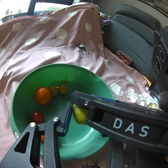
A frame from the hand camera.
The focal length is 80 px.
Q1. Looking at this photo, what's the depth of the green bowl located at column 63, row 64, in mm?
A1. 190 mm.

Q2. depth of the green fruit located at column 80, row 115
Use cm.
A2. Roughly 9.9 cm.

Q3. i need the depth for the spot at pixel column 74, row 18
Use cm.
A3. The spot at pixel column 74, row 18 sits about 39.1 cm away.

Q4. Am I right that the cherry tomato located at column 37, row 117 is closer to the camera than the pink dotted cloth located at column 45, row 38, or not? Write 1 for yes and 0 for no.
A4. 1

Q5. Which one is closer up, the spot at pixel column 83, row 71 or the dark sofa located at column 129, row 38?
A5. The spot at pixel column 83, row 71 is the nearer one.

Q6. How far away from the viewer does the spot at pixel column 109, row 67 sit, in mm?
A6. It's 440 mm away.

